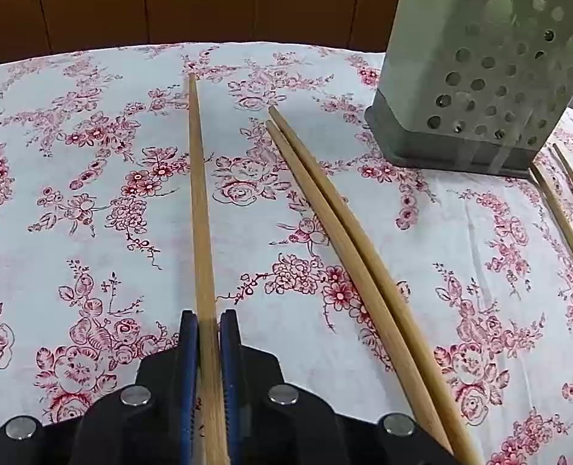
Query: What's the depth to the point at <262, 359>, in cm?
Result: About 9.5 cm from the camera.
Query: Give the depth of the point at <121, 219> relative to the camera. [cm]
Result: 15.3 cm.
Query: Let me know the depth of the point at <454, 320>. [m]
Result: Maybe 0.149 m.
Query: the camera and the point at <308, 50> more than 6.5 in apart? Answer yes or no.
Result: yes
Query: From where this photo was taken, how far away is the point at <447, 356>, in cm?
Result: It's 13.8 cm away.
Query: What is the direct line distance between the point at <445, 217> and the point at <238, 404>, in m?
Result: Estimated: 0.155 m.
